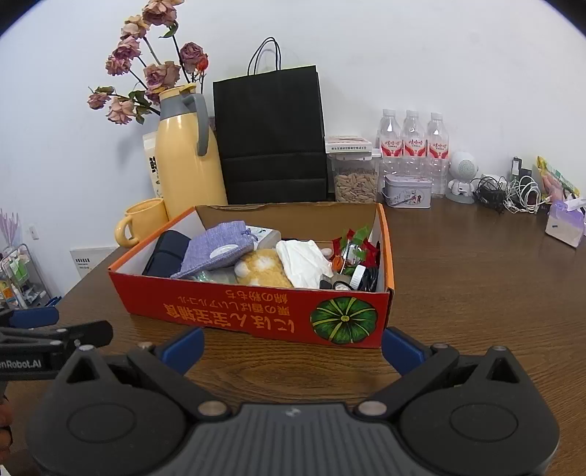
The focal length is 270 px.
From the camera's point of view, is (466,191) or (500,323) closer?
(500,323)

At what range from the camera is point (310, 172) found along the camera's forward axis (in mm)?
595

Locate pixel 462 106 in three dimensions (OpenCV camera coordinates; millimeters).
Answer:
(450, -423, 533)

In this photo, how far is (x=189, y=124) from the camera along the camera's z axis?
1.501ft

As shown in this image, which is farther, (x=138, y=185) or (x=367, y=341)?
(x=138, y=185)

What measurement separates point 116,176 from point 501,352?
107.1 cm

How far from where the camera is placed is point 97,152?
0.747 metres

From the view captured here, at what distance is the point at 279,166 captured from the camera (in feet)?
1.971

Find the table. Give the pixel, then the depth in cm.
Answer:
(476, 293), 29.8 cm

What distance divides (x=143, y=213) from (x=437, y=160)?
69.6cm

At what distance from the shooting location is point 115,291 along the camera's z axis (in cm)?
38.1

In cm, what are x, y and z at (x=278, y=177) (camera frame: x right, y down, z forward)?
(-3.8, -20.4, 61.3)

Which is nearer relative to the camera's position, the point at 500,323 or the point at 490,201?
the point at 500,323

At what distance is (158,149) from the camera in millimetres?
475

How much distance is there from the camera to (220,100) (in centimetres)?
54.3

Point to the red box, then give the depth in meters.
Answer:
(256, 315), 0.255 meters

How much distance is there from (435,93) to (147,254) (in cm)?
74.5

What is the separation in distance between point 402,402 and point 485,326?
0.271m

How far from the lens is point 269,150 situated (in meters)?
0.587
